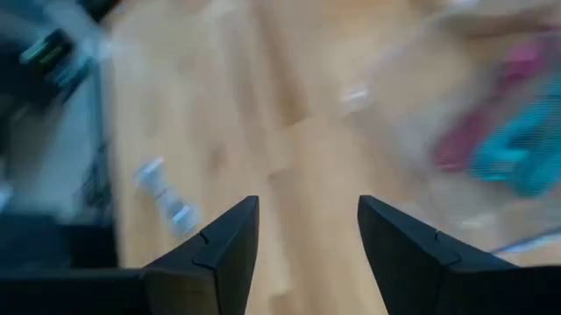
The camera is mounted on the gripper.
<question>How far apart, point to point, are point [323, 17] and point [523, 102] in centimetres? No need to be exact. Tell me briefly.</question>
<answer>Around 24 centimeters.</answer>
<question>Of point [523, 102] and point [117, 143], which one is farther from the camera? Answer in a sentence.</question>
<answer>Point [117, 143] is deeper.</answer>
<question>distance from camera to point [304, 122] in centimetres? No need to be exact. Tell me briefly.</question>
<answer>36 centimeters or so.</answer>
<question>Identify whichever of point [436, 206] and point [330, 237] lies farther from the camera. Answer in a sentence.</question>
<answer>Point [330, 237] is the more distant one.</answer>
